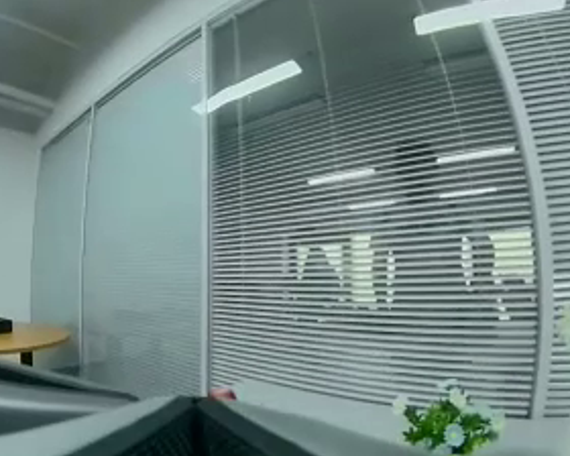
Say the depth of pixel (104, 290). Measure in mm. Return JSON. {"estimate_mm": 1591}
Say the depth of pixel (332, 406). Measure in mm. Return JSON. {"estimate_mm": 846}
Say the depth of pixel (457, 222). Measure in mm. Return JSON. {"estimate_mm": 868}
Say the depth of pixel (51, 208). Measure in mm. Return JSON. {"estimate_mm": 2156}
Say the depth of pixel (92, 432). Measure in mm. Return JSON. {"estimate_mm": 61}
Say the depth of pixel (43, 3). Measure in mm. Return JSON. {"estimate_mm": 2063}
